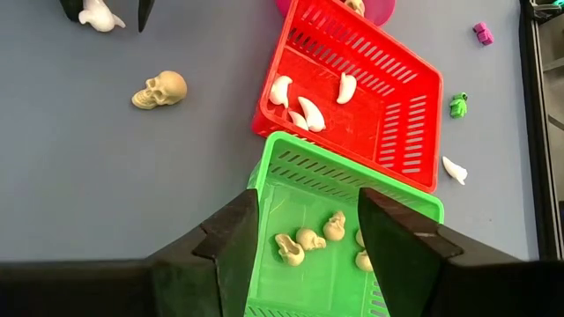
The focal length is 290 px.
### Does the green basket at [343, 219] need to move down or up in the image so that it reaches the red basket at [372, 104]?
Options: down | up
up

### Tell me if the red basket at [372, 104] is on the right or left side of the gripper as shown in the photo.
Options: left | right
right

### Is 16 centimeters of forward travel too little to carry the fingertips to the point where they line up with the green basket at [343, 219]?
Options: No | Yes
No

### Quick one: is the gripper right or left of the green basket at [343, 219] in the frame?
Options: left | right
left

